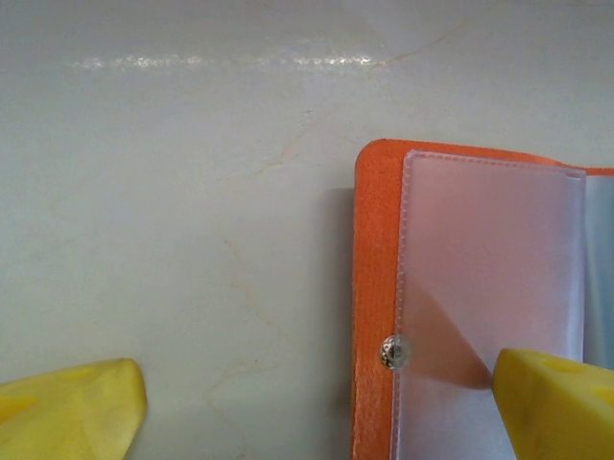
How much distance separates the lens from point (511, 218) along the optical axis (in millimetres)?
94

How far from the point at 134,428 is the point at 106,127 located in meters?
0.075

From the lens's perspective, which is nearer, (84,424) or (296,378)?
(84,424)

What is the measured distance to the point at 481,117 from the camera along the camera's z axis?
4.48 inches

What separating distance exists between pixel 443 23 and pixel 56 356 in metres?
0.140

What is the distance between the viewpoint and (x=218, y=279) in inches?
3.80

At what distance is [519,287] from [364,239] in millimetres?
43

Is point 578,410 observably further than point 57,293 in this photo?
No

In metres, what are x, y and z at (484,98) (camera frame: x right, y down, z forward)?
(0.054, -0.040, 0.115)

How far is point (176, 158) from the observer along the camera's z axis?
97 mm

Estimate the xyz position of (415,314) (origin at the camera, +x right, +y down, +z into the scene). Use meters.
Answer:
(0.025, 0.020, 0.088)

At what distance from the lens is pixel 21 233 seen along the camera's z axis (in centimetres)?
8.9

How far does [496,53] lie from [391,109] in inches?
1.61

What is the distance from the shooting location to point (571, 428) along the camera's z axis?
0.067 metres

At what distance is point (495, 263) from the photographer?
0.304ft

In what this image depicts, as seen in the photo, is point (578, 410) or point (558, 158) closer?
point (578, 410)

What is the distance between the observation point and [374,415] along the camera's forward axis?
0.087m

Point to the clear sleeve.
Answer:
(489, 278)
